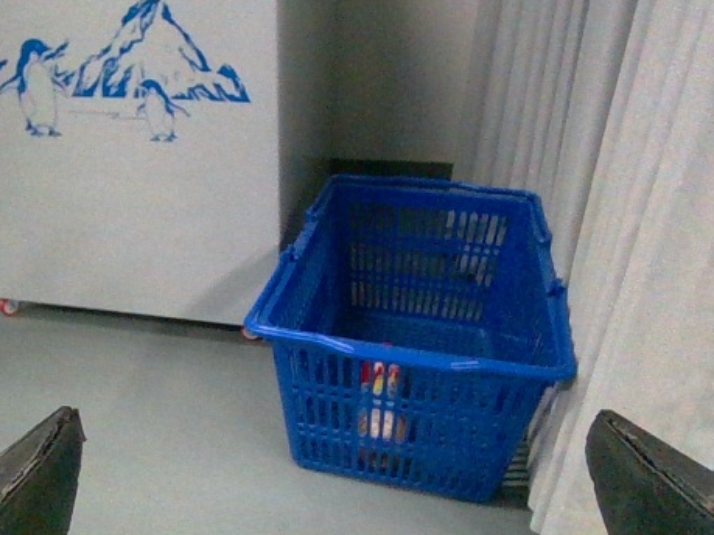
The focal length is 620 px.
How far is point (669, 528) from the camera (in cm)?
8.2
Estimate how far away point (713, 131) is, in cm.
40.6
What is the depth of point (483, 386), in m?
0.639
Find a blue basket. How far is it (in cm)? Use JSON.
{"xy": [411, 313], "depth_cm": 104.4}
